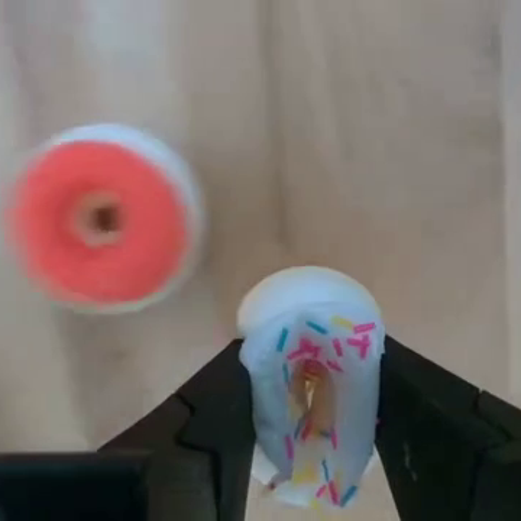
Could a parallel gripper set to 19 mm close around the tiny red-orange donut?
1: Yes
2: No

2: No

